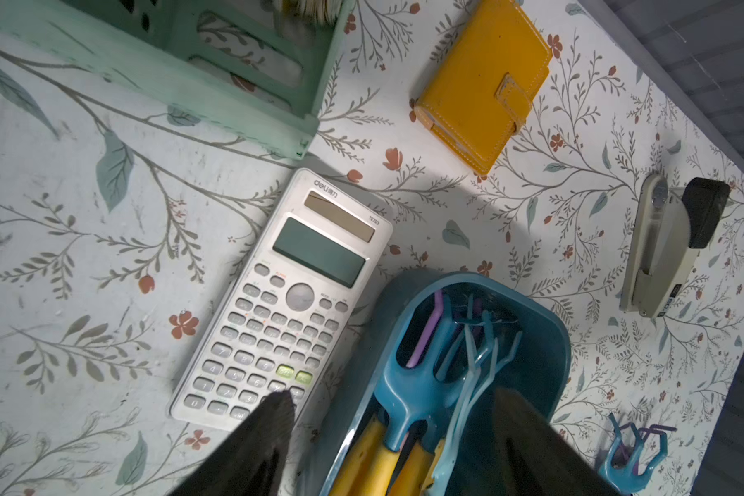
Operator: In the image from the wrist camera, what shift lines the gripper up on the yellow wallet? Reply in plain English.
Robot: Pointing the fingers straight at the yellow wallet calls for a shift of 2.4 in to the right and 3.3 in up.
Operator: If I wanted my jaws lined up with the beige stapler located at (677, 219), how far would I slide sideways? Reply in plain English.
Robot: The side-to-side move that centers the gripper on the beige stapler is 11.9 in to the right.
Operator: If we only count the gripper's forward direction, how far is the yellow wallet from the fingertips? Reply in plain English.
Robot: Ignoring sideways offset, the yellow wallet is ahead of the fingertips along the gripper's pointing direction by 6.4 in.
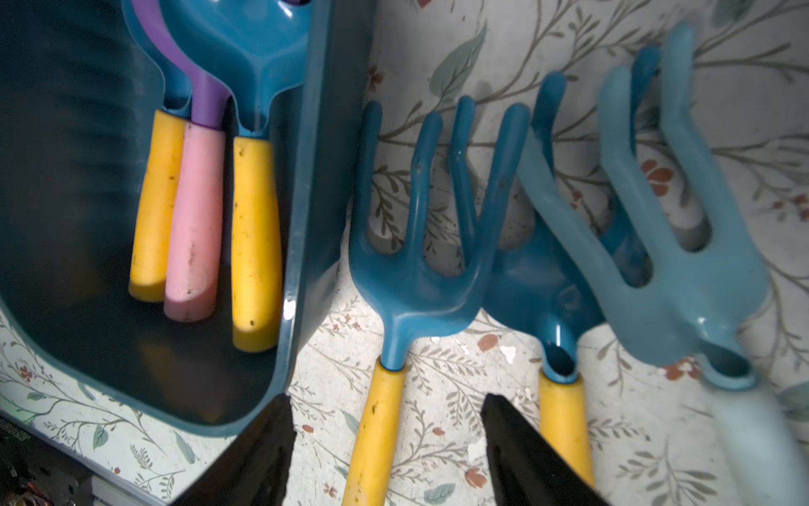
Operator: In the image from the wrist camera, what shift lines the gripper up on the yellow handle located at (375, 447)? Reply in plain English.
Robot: Pointing the fingers straight at the yellow handle located at (375, 447) calls for a shift of 0.4 in to the left and 2.7 in down.
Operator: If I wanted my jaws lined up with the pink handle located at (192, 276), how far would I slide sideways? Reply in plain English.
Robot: The side-to-side move that centers the gripper on the pink handle located at (192, 276) is 4.3 in to the left.
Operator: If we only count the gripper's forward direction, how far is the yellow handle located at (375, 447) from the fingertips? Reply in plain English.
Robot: Ignoring sideways offset, the yellow handle located at (375, 447) is ahead of the fingertips along the gripper's pointing direction by 1.1 in.
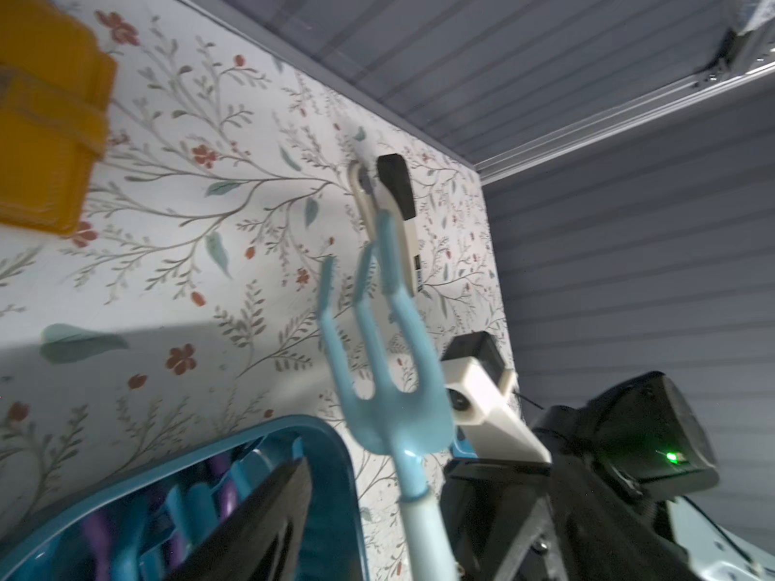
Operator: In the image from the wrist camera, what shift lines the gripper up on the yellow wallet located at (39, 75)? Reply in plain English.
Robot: Pointing the fingers straight at the yellow wallet calls for a shift of 7.1 in to the left and 4.1 in up.
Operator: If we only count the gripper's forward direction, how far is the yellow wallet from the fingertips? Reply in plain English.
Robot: Ignoring sideways offset, the yellow wallet is ahead of the fingertips along the gripper's pointing direction by 4.5 in.
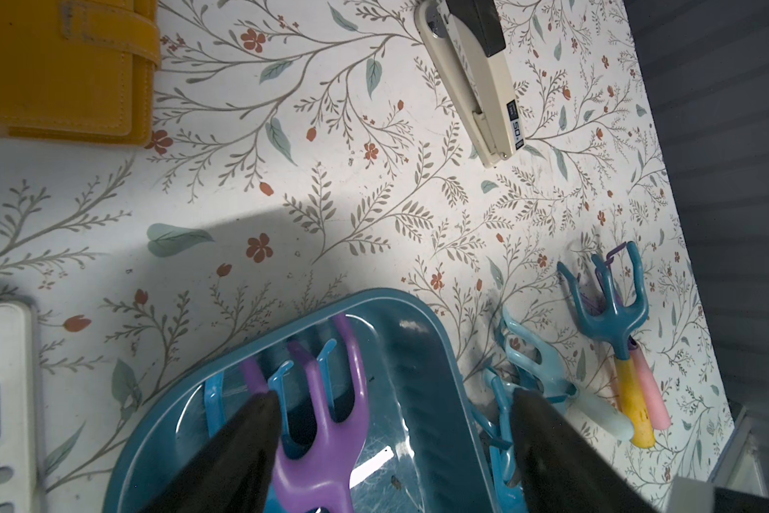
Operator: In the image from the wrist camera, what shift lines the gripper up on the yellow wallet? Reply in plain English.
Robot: Pointing the fingers straight at the yellow wallet calls for a shift of 6.4 in to the left and 3.5 in up.
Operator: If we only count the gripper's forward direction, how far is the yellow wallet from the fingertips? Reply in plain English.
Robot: Ignoring sideways offset, the yellow wallet is ahead of the fingertips along the gripper's pointing direction by 4.4 in.
